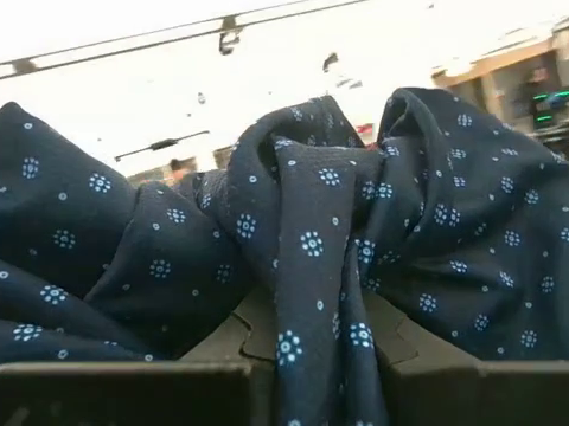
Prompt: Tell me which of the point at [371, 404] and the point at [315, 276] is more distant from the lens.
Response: point at [315, 276]

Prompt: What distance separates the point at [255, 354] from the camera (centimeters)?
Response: 6.1

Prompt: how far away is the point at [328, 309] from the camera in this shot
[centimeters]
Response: 8.3

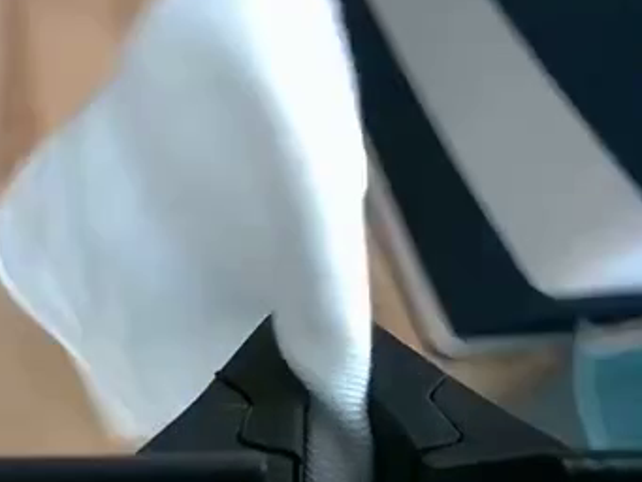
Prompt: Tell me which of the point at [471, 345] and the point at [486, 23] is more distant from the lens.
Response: point at [471, 345]

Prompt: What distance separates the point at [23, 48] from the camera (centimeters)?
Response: 33.1

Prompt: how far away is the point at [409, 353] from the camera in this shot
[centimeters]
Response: 8.4

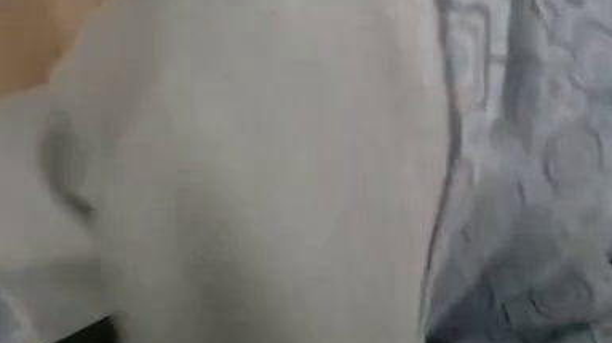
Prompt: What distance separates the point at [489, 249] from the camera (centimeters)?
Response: 6.8

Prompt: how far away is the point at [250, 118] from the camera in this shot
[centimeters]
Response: 6.7

